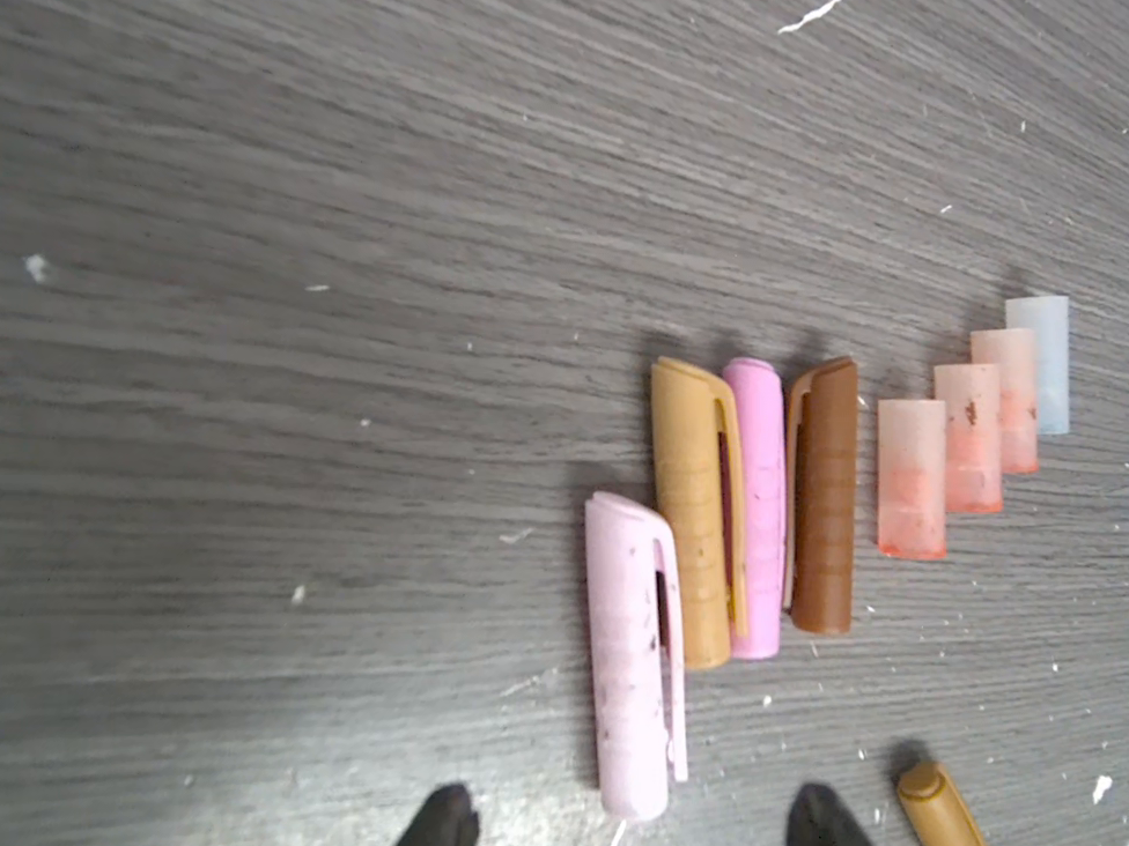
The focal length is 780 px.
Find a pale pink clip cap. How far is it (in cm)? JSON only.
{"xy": [632, 536], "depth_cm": 14.4}
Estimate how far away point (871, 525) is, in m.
0.195
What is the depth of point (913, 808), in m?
0.192
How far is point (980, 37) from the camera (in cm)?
21.4
